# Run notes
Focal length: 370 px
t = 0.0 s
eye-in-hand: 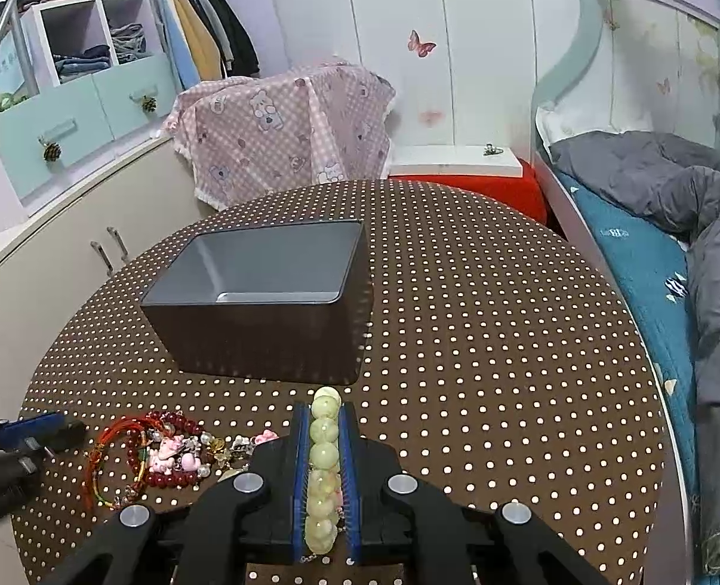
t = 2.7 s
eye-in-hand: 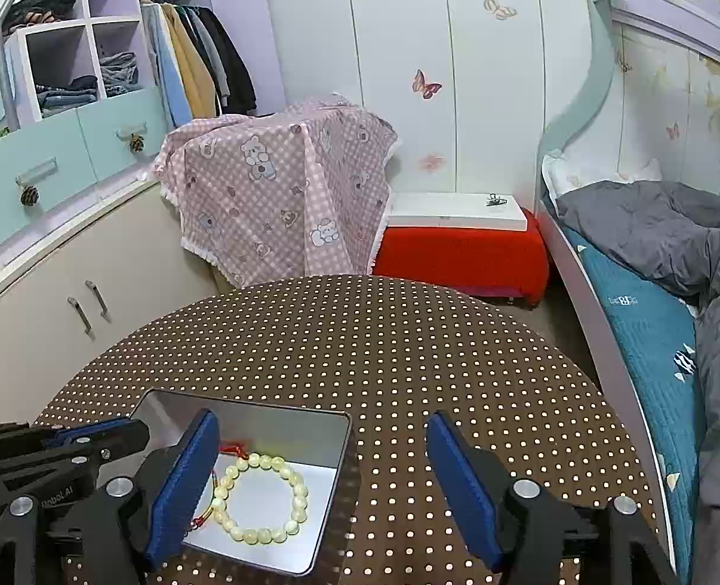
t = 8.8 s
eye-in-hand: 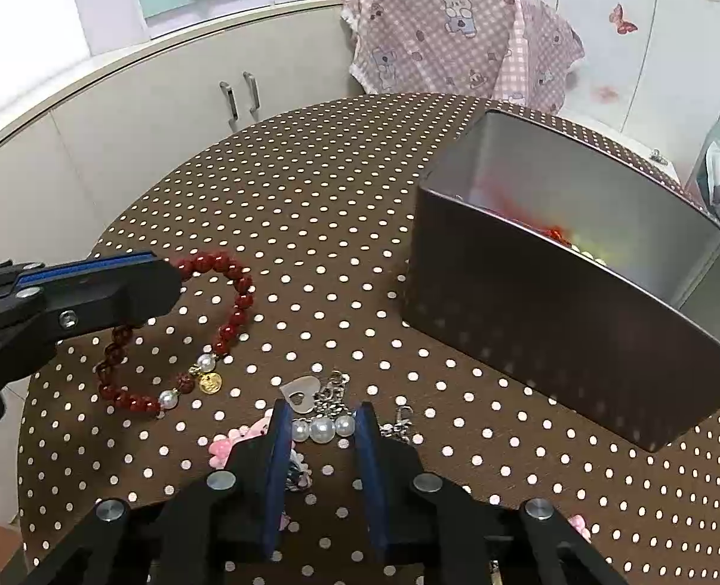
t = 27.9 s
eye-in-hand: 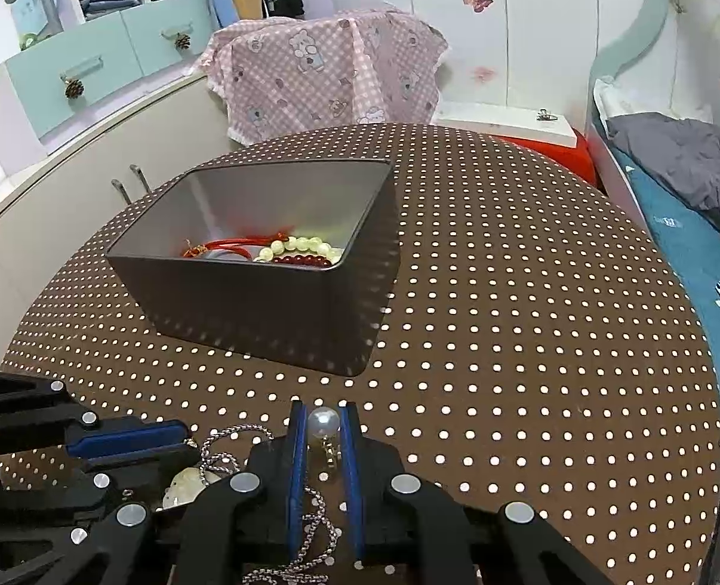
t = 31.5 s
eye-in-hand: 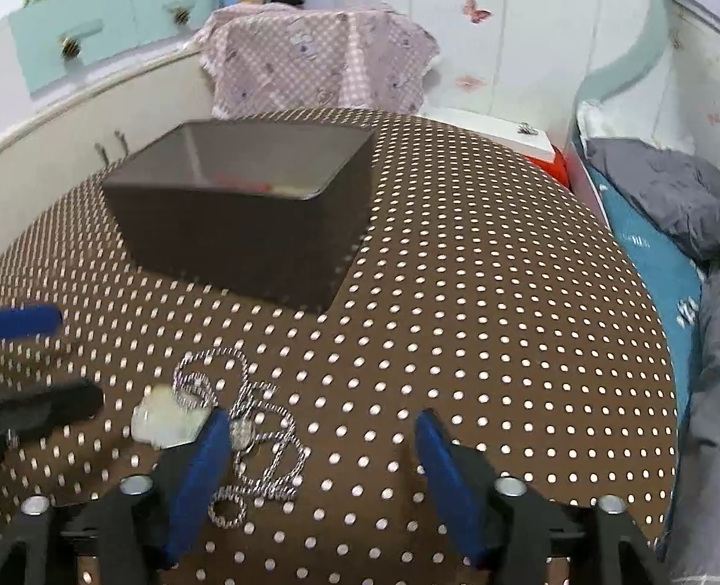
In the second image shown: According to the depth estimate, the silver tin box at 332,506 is 0.145 m from the camera.
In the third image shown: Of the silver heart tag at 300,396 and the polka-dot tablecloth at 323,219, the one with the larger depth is the polka-dot tablecloth.
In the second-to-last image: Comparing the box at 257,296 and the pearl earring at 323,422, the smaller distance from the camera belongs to the pearl earring.
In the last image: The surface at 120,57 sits 0.682 m from the camera.
